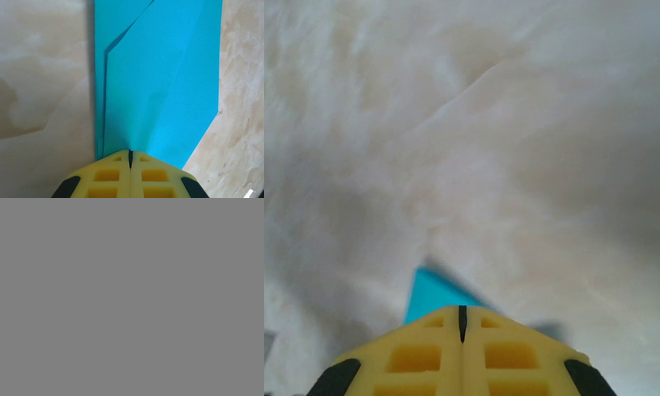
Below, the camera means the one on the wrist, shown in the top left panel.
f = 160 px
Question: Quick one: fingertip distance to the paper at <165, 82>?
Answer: 5.0 cm.

